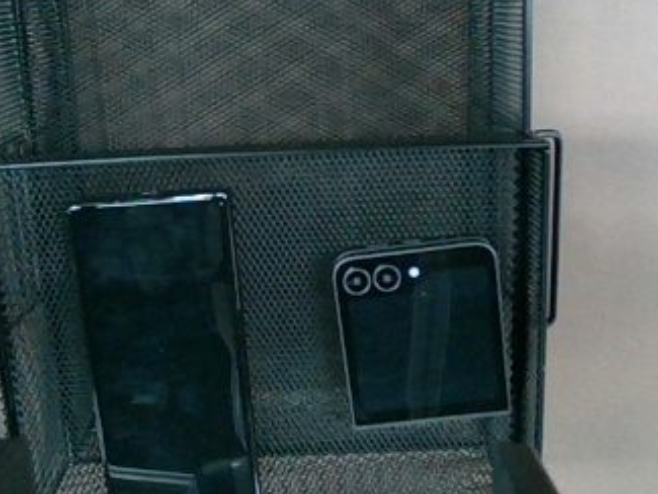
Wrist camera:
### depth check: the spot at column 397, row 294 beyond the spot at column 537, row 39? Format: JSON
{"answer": false}

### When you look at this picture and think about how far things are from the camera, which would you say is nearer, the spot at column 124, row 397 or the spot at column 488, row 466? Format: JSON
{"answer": "spot at column 124, row 397"}

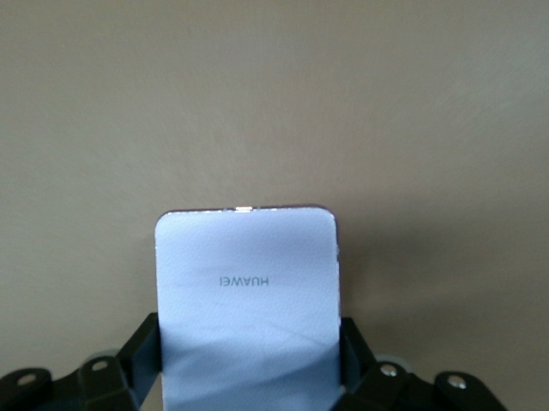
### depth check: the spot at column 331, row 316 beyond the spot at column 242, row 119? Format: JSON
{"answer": false}

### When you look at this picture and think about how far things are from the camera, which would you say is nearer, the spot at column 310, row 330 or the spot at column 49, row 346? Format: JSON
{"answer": "spot at column 310, row 330"}

